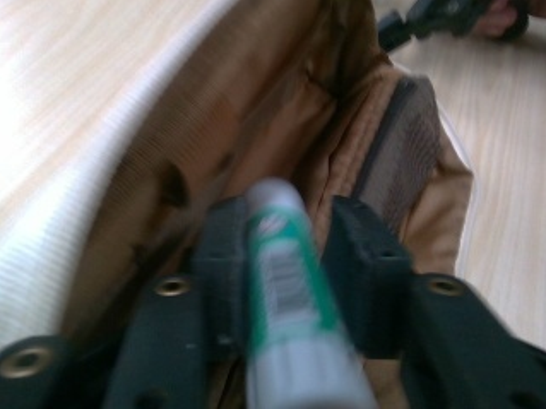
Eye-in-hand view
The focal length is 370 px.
The point at <5, 375> vs the point at <235, 274>, which is nearer the lens?
A) the point at <5, 375> B) the point at <235, 274>
A) the point at <5, 375>
What's the range from the camera to the point at <451, 124>?
A) 247 millimetres B) 88 millimetres C) 53 millimetres D) 147 millimetres
A) 247 millimetres
Less than 60 millimetres between the lens and the point at <397, 319>?
A) No B) Yes
A) No
Is the point at <416, 48> nearer to the point the photo was taken from than the point at <420, 141>?
A) No B) Yes
A) No
From where this photo was taken, how far away is the point at <415, 308>?
A) 70 millimetres B) 33 millimetres C) 8 millimetres D) 16 millimetres
A) 70 millimetres
How far do you reckon the point at <420, 141> is from the point at <5, 375>?
A) 177 millimetres B) 326 millimetres
A) 177 millimetres
